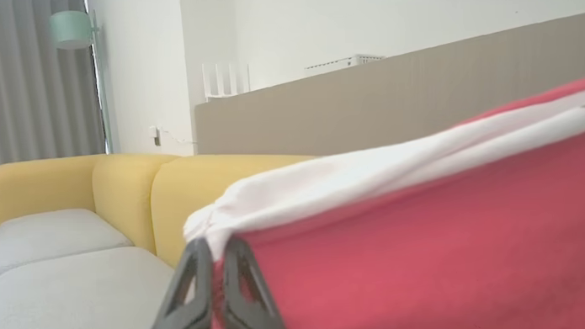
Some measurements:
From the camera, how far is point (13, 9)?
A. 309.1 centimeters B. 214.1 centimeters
A
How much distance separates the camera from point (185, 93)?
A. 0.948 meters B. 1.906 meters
B
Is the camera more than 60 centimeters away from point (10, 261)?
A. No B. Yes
B
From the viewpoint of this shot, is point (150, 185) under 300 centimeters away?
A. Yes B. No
A
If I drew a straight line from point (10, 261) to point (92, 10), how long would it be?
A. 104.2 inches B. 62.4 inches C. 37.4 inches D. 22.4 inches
A
